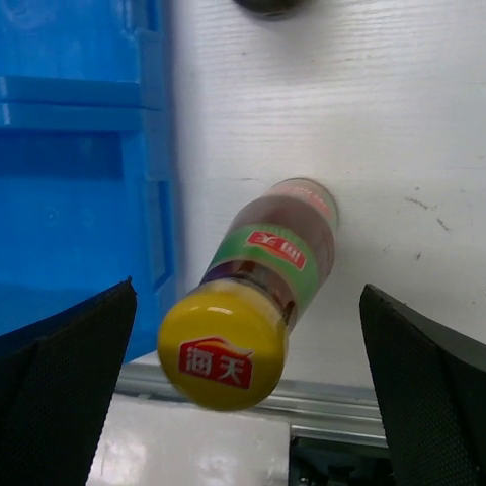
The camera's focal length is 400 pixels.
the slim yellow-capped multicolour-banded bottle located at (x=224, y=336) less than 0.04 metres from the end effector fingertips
no
